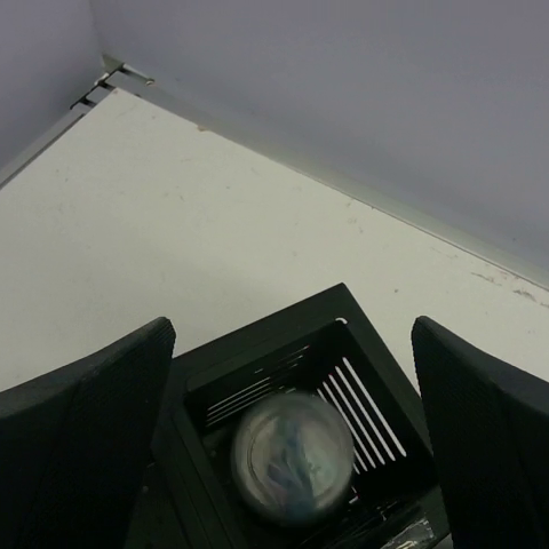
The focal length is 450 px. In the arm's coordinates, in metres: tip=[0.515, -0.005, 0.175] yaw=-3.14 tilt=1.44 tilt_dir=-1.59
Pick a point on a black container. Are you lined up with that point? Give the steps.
Black container: pixel (319, 348)
Going straight down, the gripper lands at: (259, 422)
Error right in the picture ≈ 0.022 m
Error up in the picture ≈ 0.026 m
Picture right, in the arm's axes = (cos(yaw), sin(yaw)) = (cos(-3.14), sin(-3.14)) = (-1.000, -0.002)
Picture up, in the arm's axes = (-sin(yaw), cos(yaw)) = (0.002, -1.000)
Move = error right × picture right + error up × picture up = 0.022 × (-1.000, -0.002) + 0.026 × (0.002, -1.000) = (-0.022, -0.026) m
Target = tip + move = (0.515, -0.005) + (-0.022, -0.026) = (0.493, -0.031) m
Length of the move = √((-0.022)² + (-0.026)²) = 0.034 m
Lined up (within 0.02 m)? 0.034 ≥ 0.02, so no
